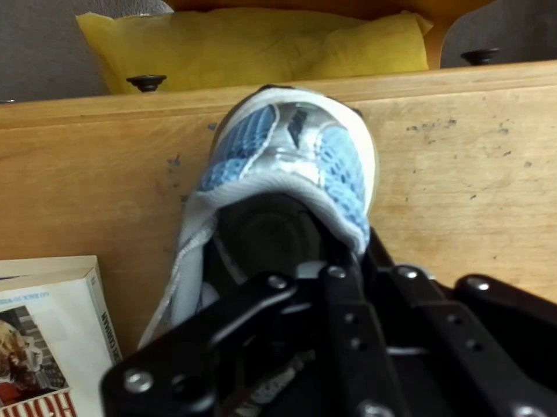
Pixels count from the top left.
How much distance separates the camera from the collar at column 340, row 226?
It's about 13.9 centimetres away.

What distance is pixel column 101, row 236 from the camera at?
Somewhere near 26.8 centimetres.

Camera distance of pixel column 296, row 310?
12.0 centimetres, roughly.

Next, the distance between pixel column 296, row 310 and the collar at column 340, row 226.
approx 3.4 centimetres

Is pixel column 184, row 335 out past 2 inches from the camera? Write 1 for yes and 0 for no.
1

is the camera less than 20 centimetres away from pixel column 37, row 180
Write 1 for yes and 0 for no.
0

